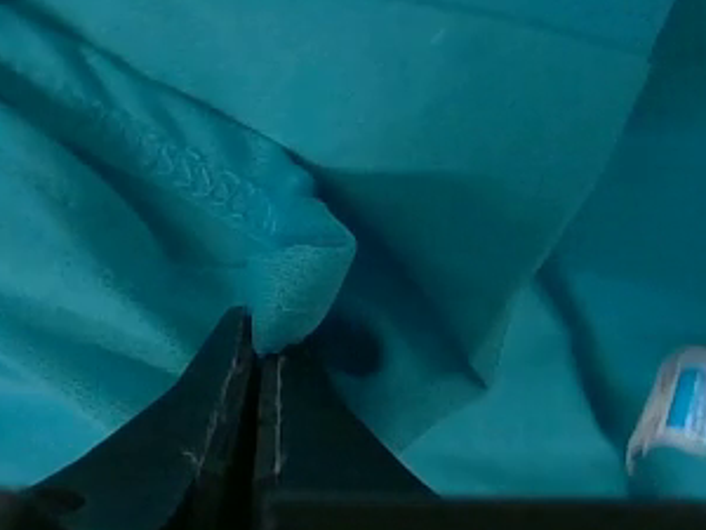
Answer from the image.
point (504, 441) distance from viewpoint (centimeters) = 22
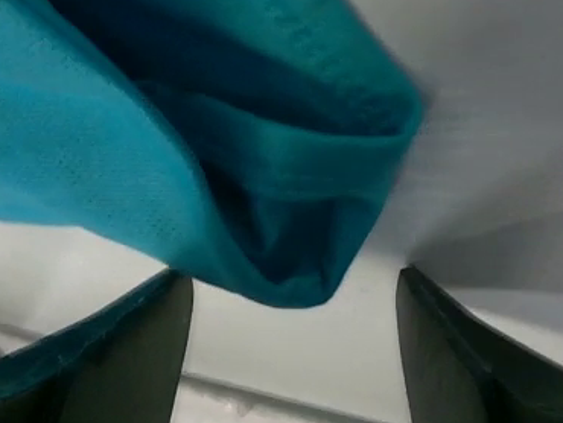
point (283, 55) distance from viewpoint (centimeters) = 10
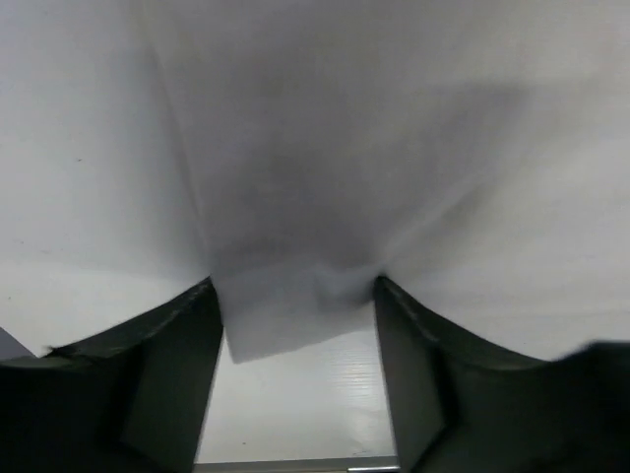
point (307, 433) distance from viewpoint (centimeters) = 26
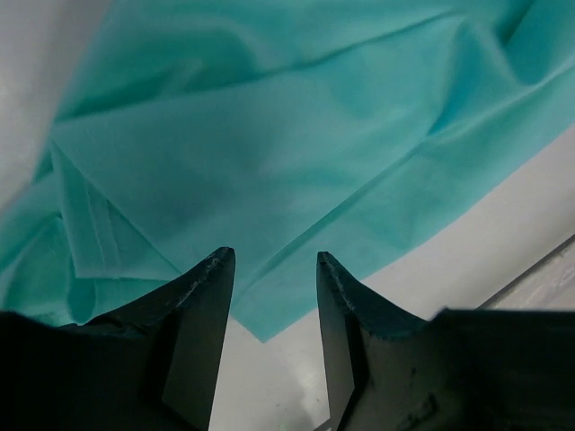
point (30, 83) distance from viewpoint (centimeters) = 13
